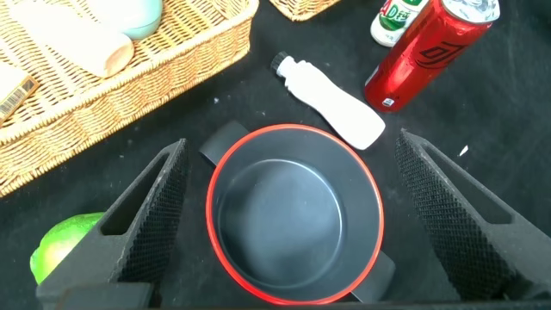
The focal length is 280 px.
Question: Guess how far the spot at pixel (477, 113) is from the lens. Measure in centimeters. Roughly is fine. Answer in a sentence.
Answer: Seen from the camera, the spot at pixel (477, 113) lies at a depth of 39 cm.

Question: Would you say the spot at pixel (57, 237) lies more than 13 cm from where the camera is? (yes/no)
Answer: Yes

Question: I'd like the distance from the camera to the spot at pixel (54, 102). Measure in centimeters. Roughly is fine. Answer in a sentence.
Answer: The camera sees the spot at pixel (54, 102) at a depth of 28 cm.

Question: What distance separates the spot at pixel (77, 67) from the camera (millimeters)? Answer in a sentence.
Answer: From the viewpoint of this photo, the spot at pixel (77, 67) is 299 mm away.

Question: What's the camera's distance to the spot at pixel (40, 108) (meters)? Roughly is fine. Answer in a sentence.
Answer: The spot at pixel (40, 108) appears at a camera distance of 0.28 m.

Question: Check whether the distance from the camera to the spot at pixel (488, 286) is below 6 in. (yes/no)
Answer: Yes

